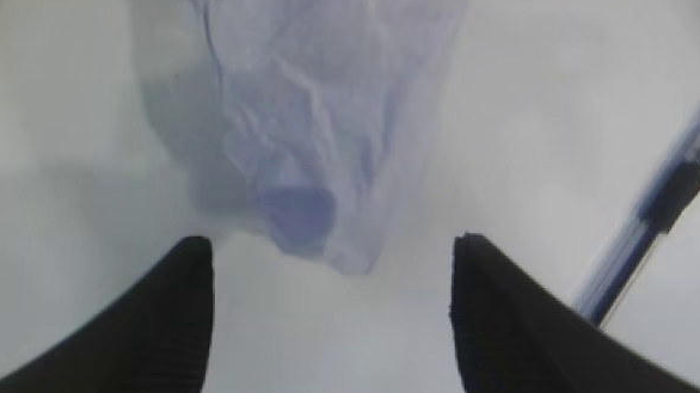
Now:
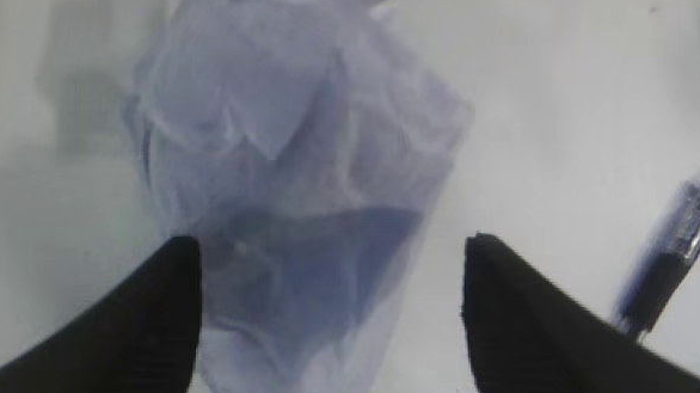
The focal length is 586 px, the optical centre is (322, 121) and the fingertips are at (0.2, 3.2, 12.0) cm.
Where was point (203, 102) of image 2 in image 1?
out of view
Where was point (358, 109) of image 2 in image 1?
out of view
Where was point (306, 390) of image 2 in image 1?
[339, 207]
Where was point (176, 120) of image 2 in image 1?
out of view
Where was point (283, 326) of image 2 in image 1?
[321, 139]
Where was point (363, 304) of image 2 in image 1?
[390, 131]
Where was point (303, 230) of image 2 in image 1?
[338, 53]
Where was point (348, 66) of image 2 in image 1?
out of view
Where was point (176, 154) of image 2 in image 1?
out of view
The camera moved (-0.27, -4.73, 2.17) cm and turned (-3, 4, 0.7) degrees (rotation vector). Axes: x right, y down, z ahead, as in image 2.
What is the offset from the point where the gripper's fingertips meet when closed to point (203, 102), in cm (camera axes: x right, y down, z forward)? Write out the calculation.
Same point in image 1: out of view, so can't triangulate
Depth by eye ≈ 11.9 cm
Right of the camera = (x - centre x) · depth / focal length = (203 - 322) · 11.9 / 586 = -2.4 cm
Down from the camera = (y - centre y) · depth / focal length = (102 - 121) · 11.9 / 586 = -0.4 cm
Offset = (right, down, depth) - fingertips = (-2.4, -0.4, 11.9) - (0.2, 3.2, 12.0) = (-2.6, -3.6, -0.1) cm
Between the fingers? no
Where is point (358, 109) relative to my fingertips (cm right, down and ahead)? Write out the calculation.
Same point in image 1: out of view, so can't triangulate
Depth by eye ≈ 11.4 cm
Right of the camera = (x - centre x) · depth / focal length = (358 - 322) · 11.4 / 586 = 0.7 cm
Down from the camera = (y - centre y) · depth / focal length = (109 - 121) · 11.4 / 586 = -0.2 cm
Offset = (right, down, depth) - fingertips = (0.7, -0.2, 11.4) - (0.2, 3.2, 12.0) = (0.5, -3.4, -0.6) cm
Between the fingers? no
